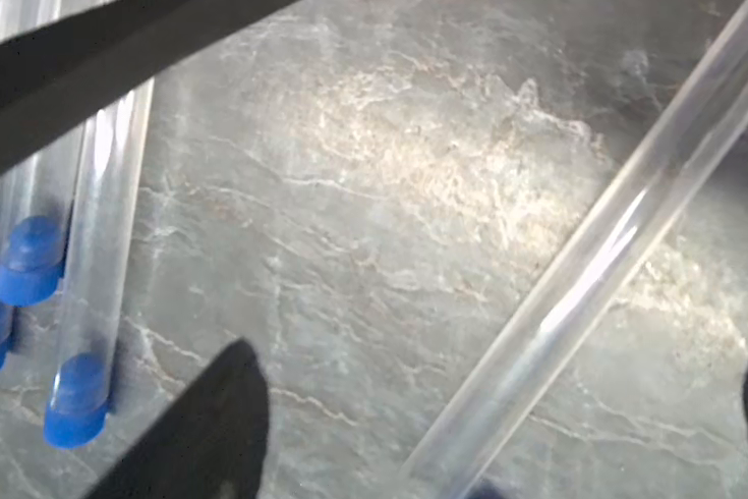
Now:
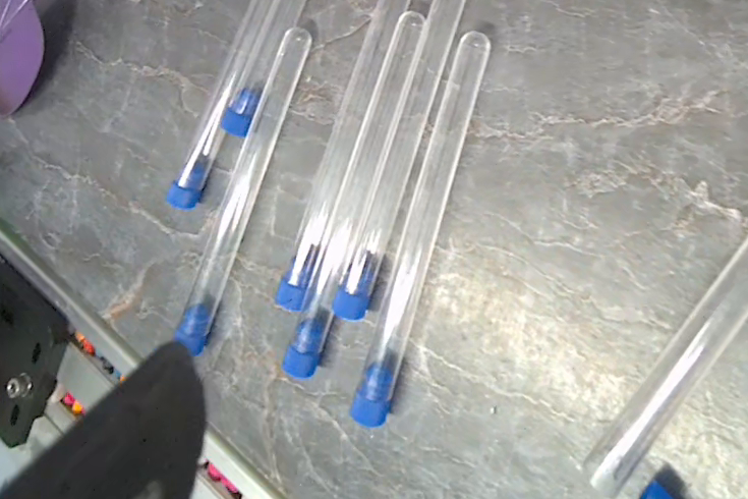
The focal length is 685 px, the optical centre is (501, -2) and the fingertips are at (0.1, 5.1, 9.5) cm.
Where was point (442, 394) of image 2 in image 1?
[177, 390]
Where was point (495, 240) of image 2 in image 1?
[226, 178]
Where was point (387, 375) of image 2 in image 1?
[93, 372]
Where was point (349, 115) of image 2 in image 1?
out of view
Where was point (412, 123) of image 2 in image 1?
[81, 3]
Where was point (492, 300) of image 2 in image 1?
[230, 263]
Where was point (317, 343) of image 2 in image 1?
out of view
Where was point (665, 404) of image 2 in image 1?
[497, 415]
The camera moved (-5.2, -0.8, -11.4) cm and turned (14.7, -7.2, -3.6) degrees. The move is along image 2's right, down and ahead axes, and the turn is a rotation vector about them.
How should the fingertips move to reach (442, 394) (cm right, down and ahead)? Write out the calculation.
Match in image 1: (177, 390)
Lens distortion: small
Without the rotation = (177, 390) rotated by (-14.7, 7.2, 3.6) degrees = (192, 611)
Disparity in x = 192 - 442 = -250 px
Pixels from centre = 192 - 501 = -309 px
Depth = (focal length · move right - pixels from centre · move ahead) / disparity = (685 · (-5.2) - (-309) · (-11.4)) / (-250) = (-3562 - 3522.6) / (-250) = -7084.6 / (-250) = 28.3 cm
Right of the camera ≈ -2.5 cm
Down from the camera ≈ 15.3 cm
From the fingertips = (right, down, depth) - fingertips = (-2.5, 15.3, 28.3) - (0.1, 5.1, 9.5) = (-2.6, 10.2, 18.8) cm
Between the fingers? no
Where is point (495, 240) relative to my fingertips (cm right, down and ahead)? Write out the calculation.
Match in image 1: (226, 178)
Lens distortion: small
Without the rotation = (226, 178) rotated by (-14.7, 7.2, 3.6) degrees = (282, 354)
Disparity in x = 282 - 495 = -213 px
Pixels from centre = 282 - 501 = -219 px
Depth = (focal length · move right - pixels from centre · move ahead) / disparity = (685 · (-5.2) - (-219) · (-11.4)) / (-213) = (-3562 - 2496.6) / (-213) = -6058.6 / (-213) = 28.4 cm
Right of the camera ≈ -0.3 cm
Down from the camera ≈ 9.4 cm
From the fingertips = (right, down, depth) - fingertips = (-0.3, 9.4, 28.4) - (0.1, 5.1, 9.5) = (-0.4, 4.3, 18.9) cm
Between the fingers? no
